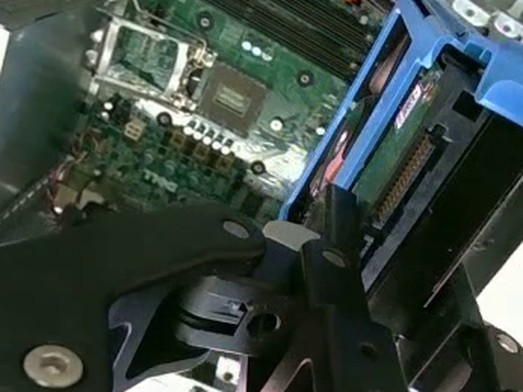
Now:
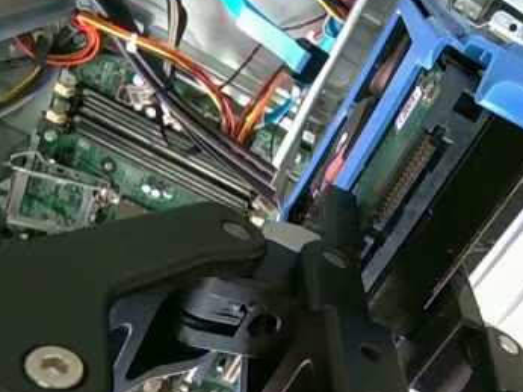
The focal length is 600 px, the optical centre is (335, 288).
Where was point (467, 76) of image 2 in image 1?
moved
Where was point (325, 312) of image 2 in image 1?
on the gripper
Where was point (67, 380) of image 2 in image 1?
on the gripper
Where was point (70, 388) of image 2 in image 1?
on the gripper
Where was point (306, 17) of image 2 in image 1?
out of view
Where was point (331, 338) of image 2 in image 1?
on the gripper
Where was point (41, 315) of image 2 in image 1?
on the gripper
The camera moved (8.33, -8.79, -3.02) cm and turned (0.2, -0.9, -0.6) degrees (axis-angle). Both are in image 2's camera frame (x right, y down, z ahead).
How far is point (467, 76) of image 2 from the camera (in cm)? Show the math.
Same point in image 1: it moved, so can't triangulate
Estimated depth: about 12.5 cm
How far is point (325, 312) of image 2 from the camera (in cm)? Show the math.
Same point in image 1: it moves with the camera, so can't triangulate
Estimated depth: about 9.6 cm
